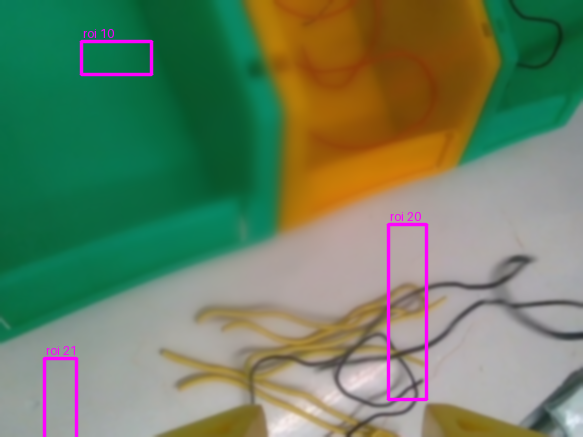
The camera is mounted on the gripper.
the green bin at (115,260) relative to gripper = 81 millimeters to the left / 7 millimeters up / 69 millimeters forward
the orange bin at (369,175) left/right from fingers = 13 millimeters to the right
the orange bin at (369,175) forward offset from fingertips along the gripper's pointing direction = 138 millimeters
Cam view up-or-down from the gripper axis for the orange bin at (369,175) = Up
